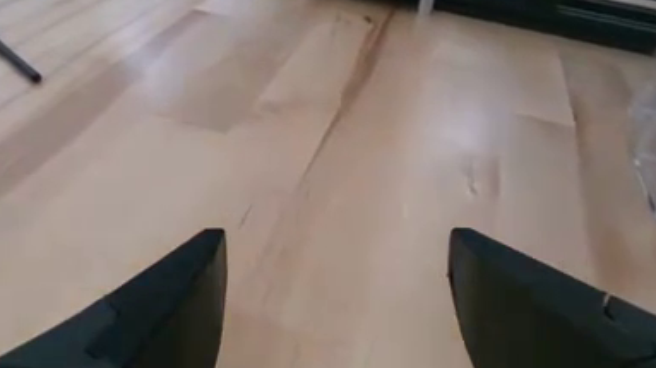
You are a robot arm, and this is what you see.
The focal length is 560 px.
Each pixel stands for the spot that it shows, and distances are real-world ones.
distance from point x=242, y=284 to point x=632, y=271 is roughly 7in
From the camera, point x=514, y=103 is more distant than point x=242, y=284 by 6in.
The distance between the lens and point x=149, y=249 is 8in.
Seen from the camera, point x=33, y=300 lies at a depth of 7in.
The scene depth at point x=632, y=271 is 10in.
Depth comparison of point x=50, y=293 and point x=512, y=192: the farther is point x=512, y=192.
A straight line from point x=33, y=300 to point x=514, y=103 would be 12in long.
